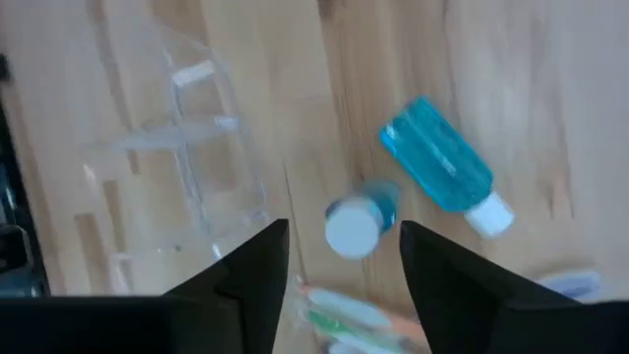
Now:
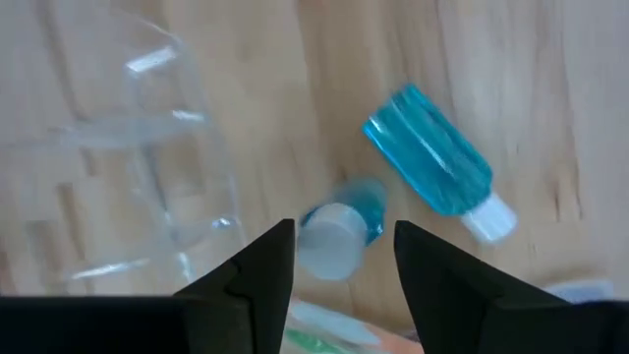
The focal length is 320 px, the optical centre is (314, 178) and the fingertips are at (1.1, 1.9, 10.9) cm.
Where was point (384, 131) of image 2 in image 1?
[398, 138]
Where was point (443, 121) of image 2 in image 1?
[450, 130]
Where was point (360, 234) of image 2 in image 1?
[377, 223]
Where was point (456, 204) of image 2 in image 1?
[460, 202]
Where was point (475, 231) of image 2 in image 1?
[477, 226]
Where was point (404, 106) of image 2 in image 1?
[415, 117]
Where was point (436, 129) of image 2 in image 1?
[444, 137]
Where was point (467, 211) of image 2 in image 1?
[469, 208]
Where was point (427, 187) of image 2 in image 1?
[434, 186]
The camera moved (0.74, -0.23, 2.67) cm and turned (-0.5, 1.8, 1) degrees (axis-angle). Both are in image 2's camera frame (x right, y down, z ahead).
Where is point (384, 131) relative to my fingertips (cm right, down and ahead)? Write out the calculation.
Same point in image 1: (398, 138)
Lens distortion: small
Without the rotation = (398, 138) rotated by (0.5, -1.8, -1) degrees = (387, 134)
Parallax in x = 387 - 384 = 3 px, too small to triangulate
Estimated depth ~ 16.9 cm
Right of the camera = (x - centre x) * depth / focal length = (384 - 314) * 16.9 / 320 = 3.7 cm
Down from the camera = (y - centre y) * depth / focal length = (131 - 178) * 16.9 / 320 = -2.5 cm
Offset = (right, down, depth) - fingertips = (3.7, -2.5, 16.9) - (1.1, 1.9, 10.9) = (2.6, -4.4, 6.0) cm
Would the fingertips close on that exact spot? no
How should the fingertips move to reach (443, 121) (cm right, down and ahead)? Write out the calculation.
Same point in image 1: (450, 130)
Lens distortion: small
Without the rotation = (450, 130) rotated by (0.5, -1.8, -1) degrees = (438, 126)
Parallax in x = 438 - 443 = -5 px, too small to triangulate
Estimated depth ~ 16.4 cm
Right of the camera = (x - centre x) * depth / focal length = (443 - 314) * 16.4 / 320 = 6.6 cm
Down from the camera = (y - centre y) * depth / focal length = (121 - 178) * 16.4 / 320 = -2.9 cm
Offset = (right, down, depth) - fingertips = (6.6, -2.9, 16.4) - (1.1, 1.9, 10.9) = (5.5, -4.8, 5.5) cm
Would the fingertips close on that exact spot? no
